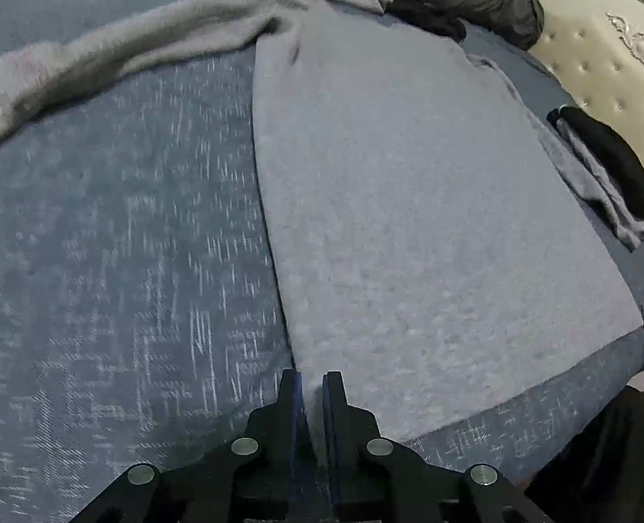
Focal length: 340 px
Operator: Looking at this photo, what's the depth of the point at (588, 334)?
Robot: 10.2 inches
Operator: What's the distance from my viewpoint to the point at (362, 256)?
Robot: 8.2 inches
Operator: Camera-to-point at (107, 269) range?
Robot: 6.2 inches
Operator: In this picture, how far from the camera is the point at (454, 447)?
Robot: 6.5 inches
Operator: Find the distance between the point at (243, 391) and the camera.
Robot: 5.9 inches
